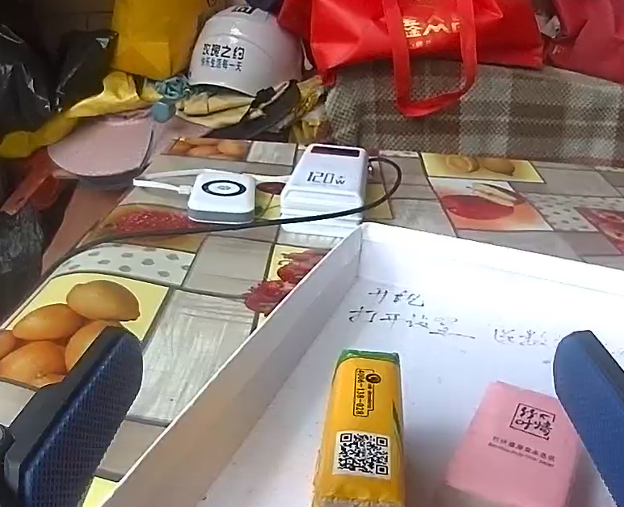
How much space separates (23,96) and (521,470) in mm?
890

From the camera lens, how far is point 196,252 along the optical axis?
1.200 feet

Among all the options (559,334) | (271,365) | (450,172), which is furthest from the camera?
(450,172)

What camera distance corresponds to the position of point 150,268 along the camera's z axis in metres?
0.335

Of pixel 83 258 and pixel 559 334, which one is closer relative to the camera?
pixel 559 334

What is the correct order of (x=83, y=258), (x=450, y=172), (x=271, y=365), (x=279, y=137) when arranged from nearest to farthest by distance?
(x=271, y=365) → (x=83, y=258) → (x=450, y=172) → (x=279, y=137)

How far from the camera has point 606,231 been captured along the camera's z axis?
44.1cm

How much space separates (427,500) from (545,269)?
177 millimetres

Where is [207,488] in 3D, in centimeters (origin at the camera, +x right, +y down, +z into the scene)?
(-4.3, 9.6, 18.3)

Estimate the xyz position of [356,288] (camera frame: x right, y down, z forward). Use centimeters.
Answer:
(3.0, 2.4, 33.4)

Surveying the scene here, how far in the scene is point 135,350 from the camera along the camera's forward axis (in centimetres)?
11.0

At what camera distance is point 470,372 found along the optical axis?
0.842ft

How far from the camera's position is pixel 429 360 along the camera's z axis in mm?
267

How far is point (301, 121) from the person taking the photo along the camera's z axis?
0.813m

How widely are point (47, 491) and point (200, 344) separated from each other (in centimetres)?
20.6

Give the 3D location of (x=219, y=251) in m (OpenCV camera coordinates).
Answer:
(-0.070, -0.001, 0.372)

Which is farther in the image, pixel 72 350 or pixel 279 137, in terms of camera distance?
pixel 279 137

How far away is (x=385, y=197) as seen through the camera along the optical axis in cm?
50.3

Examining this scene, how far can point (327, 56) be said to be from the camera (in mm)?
707

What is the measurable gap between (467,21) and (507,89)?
0.133 meters

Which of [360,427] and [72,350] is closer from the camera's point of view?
[360,427]

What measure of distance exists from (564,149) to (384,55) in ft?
1.115

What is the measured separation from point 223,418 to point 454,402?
0.376 feet
